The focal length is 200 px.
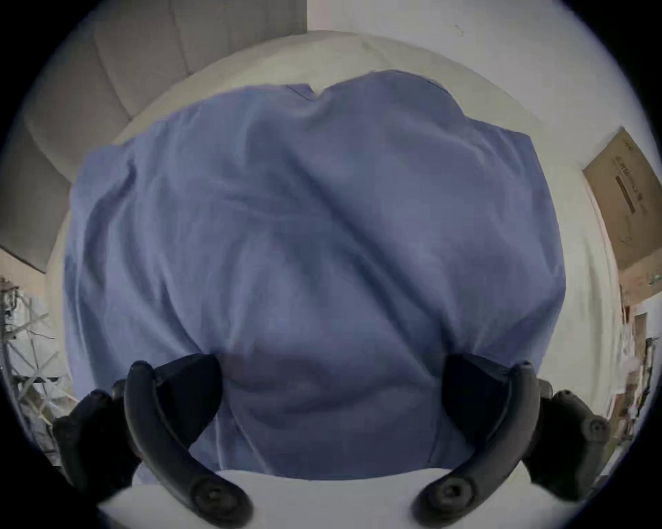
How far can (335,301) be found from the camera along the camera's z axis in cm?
13.0

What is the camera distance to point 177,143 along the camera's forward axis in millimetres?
169

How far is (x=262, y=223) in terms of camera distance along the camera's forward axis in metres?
0.145
